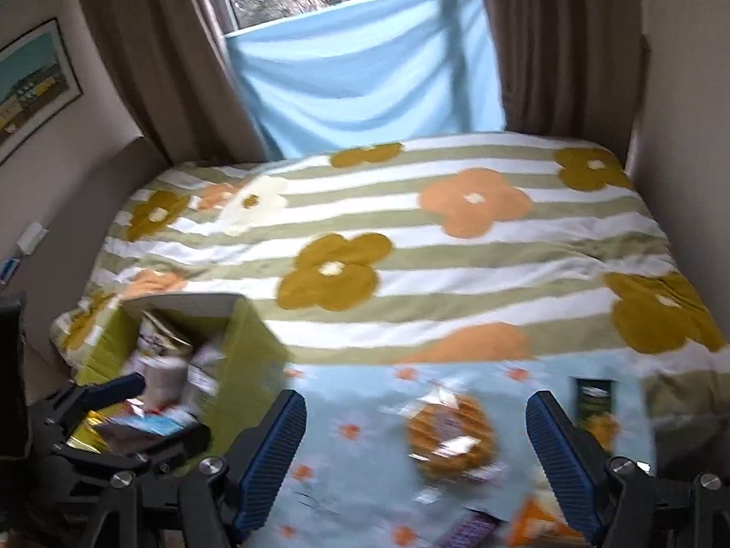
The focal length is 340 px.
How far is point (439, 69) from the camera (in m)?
1.092
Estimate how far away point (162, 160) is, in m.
1.208
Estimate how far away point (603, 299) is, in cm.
54.8
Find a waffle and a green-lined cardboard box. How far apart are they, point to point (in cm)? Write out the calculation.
Waffle: pixel (426, 428), depth ≈ 32.0 cm
Green-lined cardboard box: pixel (252, 368), depth ≈ 33.3 cm
Offset in the image plane ≈ 19.2 cm
Depth offset = 33.3 - 32.0 = 1.3 cm
Distance = √(offset in the image plane² + depth offset²) = √(19.2² + 1.3²) = 19.2 cm
